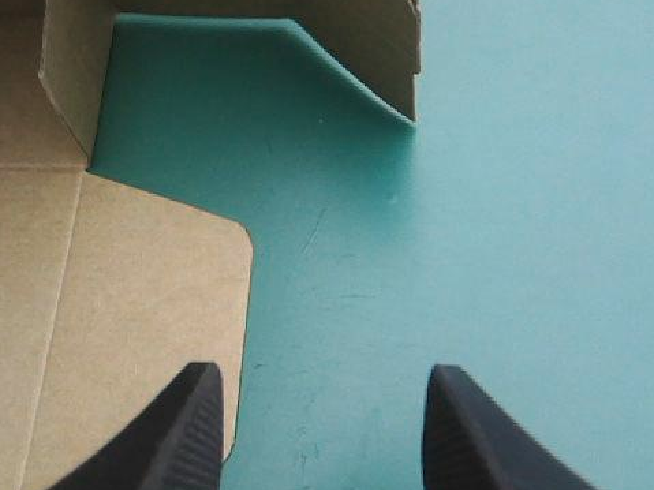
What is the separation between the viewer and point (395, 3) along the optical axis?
293 mm

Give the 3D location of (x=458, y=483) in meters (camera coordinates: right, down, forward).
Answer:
(0.019, 0.034, 0.099)

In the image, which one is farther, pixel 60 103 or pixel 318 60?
pixel 318 60

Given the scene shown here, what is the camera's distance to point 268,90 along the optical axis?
1.233 ft

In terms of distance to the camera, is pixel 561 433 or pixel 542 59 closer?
pixel 561 433

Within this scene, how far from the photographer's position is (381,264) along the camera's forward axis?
33.8 cm

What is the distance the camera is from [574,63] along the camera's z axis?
0.368 m

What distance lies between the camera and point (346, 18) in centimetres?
32.9

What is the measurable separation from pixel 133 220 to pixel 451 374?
27.0cm

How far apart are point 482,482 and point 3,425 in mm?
295

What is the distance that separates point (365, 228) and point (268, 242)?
0.050 m

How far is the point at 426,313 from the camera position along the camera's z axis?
0.329 metres

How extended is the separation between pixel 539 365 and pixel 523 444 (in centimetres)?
23.8

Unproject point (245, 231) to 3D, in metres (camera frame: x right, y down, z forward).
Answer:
(-0.042, -0.007, 0.348)

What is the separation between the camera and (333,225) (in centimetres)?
34.7

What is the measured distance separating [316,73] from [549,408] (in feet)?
0.697

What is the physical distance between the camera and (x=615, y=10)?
1.237 ft

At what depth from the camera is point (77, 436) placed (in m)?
0.317

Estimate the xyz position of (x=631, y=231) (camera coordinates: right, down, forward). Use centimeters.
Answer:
(14.9, -0.7, 33.6)

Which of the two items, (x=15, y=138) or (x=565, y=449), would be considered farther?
(x=15, y=138)

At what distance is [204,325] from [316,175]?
97 millimetres
